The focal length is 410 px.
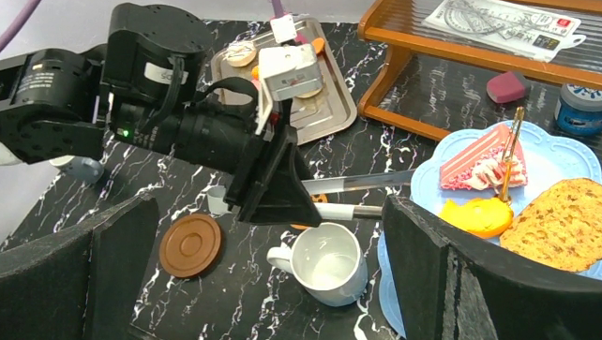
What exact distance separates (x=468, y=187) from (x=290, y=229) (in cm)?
32.6

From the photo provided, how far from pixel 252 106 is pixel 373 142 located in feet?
1.192

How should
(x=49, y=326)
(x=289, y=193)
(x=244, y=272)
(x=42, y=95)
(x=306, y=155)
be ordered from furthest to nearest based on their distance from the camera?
(x=306, y=155), (x=244, y=272), (x=289, y=193), (x=42, y=95), (x=49, y=326)

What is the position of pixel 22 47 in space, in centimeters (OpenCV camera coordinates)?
(-56.7, -25.0, 79.5)

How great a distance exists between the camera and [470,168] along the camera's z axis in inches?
13.97

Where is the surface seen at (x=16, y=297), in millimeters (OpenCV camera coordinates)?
(-51, 23, 71)

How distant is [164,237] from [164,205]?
74 mm

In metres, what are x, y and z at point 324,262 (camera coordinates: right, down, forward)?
(0.031, 0.122, 0.543)

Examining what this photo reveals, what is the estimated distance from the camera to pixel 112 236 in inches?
4.32

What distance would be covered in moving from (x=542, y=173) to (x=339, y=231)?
0.798ft

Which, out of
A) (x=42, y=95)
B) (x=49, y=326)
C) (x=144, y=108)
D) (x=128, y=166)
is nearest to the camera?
(x=49, y=326)

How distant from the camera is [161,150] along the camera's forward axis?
0.335 m

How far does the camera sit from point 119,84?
284 millimetres

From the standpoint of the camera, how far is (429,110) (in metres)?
0.684

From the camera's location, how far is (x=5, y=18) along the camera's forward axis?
0.757 meters

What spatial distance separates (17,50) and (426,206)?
845 mm

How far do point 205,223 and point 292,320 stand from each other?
0.218 meters

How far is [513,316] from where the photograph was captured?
2.66 inches

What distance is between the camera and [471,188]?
364 millimetres

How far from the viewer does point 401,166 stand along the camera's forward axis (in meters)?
0.642

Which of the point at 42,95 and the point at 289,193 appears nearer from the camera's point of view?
the point at 42,95

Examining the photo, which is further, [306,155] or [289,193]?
[306,155]

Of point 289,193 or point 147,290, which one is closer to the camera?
point 289,193
